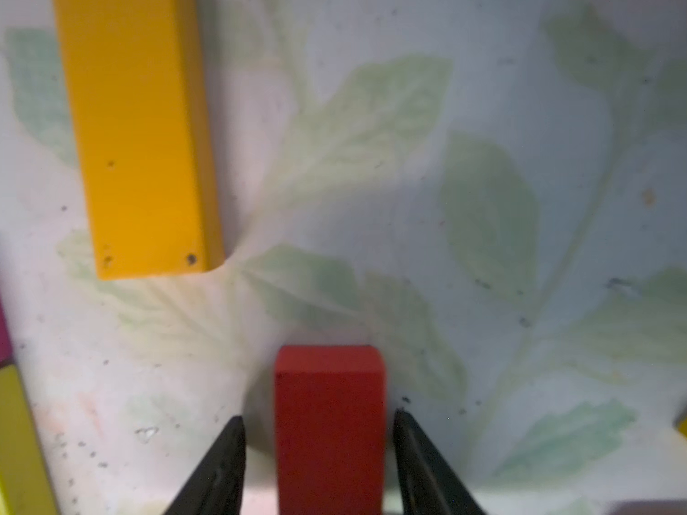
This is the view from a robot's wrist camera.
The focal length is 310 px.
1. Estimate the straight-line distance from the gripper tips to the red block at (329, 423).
Distance from the claw tips to the red block at (329, 423) is estimated at 1.6 centimeters.
